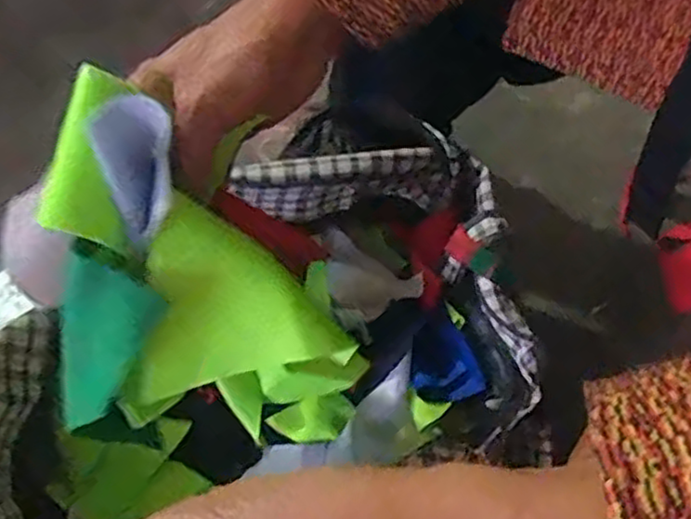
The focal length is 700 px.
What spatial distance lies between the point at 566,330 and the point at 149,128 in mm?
525

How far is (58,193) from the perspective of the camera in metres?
0.32

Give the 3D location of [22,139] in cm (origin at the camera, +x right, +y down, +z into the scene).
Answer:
(-41.6, -15.5, 98.7)

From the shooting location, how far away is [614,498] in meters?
0.14

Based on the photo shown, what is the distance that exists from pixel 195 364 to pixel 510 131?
1.909 ft

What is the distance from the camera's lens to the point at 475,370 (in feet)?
1.95

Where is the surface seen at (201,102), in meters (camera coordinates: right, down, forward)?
(-0.066, -0.073, 0.341)

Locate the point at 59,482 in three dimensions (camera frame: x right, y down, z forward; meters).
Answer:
(-0.229, 0.181, 0.601)

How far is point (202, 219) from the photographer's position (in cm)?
33.3

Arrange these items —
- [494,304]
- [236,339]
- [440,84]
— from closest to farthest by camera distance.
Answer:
[236,339]
[494,304]
[440,84]

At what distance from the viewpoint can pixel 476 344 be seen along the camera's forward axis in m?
0.61

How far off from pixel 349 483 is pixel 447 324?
1.514ft

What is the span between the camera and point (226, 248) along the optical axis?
0.34m

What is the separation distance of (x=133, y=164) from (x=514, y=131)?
595mm

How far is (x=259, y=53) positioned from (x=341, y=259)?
29.3 centimetres

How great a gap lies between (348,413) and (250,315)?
0.893 ft

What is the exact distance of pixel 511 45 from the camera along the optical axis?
17.34 inches

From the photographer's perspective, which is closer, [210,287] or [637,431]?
[637,431]

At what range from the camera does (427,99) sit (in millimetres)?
601

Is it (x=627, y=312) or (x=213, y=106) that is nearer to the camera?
(x=213, y=106)

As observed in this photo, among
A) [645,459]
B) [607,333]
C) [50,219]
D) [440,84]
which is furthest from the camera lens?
[607,333]

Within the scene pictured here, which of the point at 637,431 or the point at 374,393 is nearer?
the point at 637,431

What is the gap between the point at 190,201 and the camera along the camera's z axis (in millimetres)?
329
